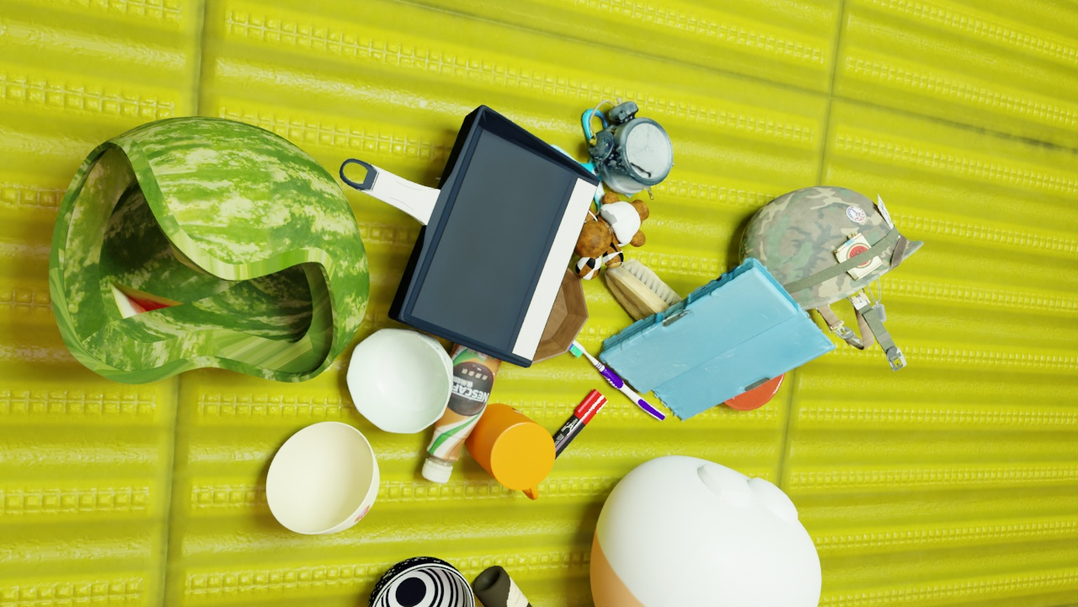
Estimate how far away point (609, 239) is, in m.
0.90
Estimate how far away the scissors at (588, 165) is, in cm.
94.3
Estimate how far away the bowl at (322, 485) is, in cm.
82.9
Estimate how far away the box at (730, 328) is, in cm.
94.1
